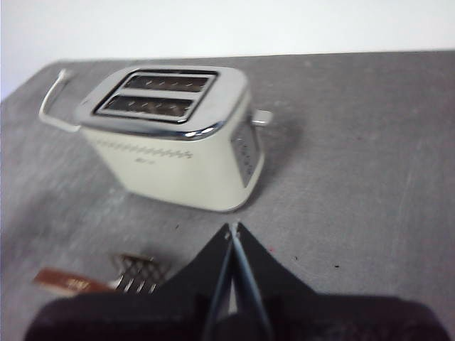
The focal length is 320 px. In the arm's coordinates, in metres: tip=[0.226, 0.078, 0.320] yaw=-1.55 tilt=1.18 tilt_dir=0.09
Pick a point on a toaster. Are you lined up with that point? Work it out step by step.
Toaster: pixel (171, 128)
Where the gripper would land if it went straight down: below the image
Error right in the image: about -0.093 m
Error up in the image: about 0.244 m
Image right, in the arm's axes = (cos(yaw), sin(yaw)) = (cos(-1.55), sin(-1.55)) = (0.021, -1.000)
Image up, in the arm's axes = (-sin(yaw), cos(yaw)) = (1.000, 0.021)
Move = error right * image right + error up * image up = -0.093 * (0.021, -1.000) + 0.244 * (1.000, 0.021) = (0.242, 0.098) m
Goal = tip + move = (0.226, 0.078) + (0.242, 0.098) = (0.468, 0.176) m
Distance to move = sqrt(0.242^2 + 0.098^2) = 0.261 m
Lined up (within 0.02 m)? 0.261 >= 0.02, so no
